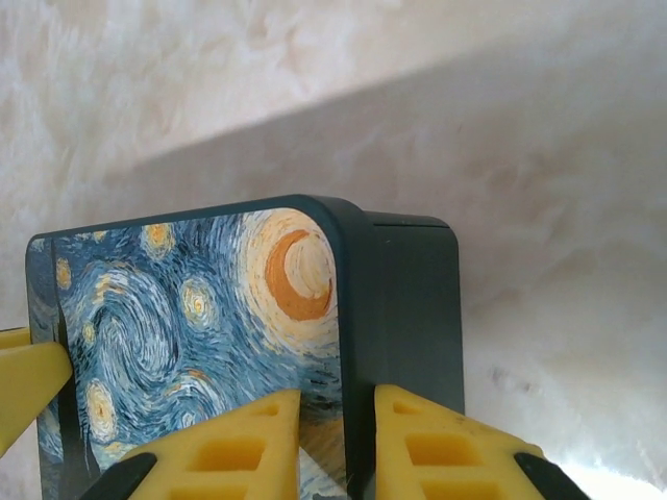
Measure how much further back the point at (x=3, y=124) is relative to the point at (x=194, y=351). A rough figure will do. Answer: approximately 29cm
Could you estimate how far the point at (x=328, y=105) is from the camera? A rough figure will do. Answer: approximately 17cm
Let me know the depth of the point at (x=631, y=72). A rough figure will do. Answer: approximately 11cm
